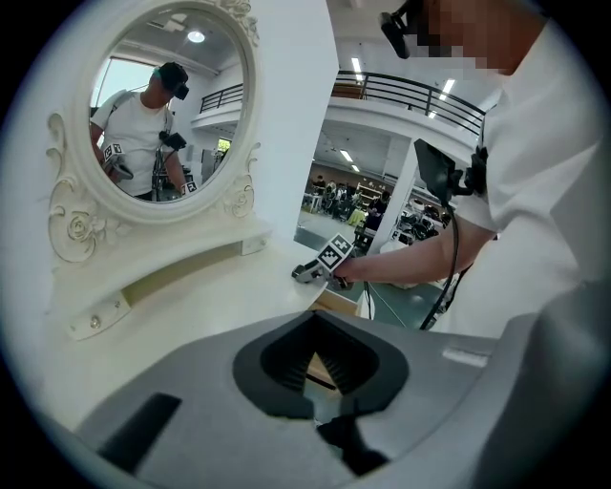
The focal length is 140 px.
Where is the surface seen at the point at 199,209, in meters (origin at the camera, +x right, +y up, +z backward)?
(-0.347, 0.107, -0.386)

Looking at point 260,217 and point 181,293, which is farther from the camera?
point 260,217

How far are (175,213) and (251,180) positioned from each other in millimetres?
320

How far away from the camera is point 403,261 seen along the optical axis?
12.34 inches

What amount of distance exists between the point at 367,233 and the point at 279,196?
283.6 cm

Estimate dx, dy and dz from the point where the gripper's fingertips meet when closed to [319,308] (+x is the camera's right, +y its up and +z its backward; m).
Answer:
(0.038, -0.224, -0.472)

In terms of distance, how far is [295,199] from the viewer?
1.003 m

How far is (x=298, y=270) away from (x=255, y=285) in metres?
0.156

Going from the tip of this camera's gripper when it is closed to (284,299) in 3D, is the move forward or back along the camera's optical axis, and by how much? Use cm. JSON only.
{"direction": "forward", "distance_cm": 29.4}

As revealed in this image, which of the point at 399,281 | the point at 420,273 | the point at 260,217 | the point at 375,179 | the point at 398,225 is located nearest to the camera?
the point at 420,273

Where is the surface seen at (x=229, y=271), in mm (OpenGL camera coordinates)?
(-258, -93, -432)

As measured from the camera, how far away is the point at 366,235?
10.400 ft

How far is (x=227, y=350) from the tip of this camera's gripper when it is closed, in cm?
7.3

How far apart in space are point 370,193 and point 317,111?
13.319 feet

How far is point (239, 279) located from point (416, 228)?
127.12 inches

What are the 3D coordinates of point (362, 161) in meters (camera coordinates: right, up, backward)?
(1.681, 2.552, -4.006)

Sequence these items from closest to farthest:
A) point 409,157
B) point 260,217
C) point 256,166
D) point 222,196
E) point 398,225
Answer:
point 222,196
point 256,166
point 260,217
point 409,157
point 398,225

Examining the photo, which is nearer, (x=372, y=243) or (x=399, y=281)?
(x=399, y=281)

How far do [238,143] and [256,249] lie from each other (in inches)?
16.14

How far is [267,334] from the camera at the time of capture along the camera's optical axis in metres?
0.072

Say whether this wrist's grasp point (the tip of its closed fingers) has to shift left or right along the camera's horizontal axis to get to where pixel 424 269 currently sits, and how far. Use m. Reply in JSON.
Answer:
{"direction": "right", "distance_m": 0.262}

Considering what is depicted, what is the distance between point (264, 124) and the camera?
46.4cm

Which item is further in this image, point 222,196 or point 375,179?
point 375,179

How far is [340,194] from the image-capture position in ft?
14.691

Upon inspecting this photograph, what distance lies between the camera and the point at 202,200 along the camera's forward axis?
1.280 feet

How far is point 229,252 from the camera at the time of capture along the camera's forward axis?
0.517 meters

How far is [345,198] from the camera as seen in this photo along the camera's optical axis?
447.8 centimetres
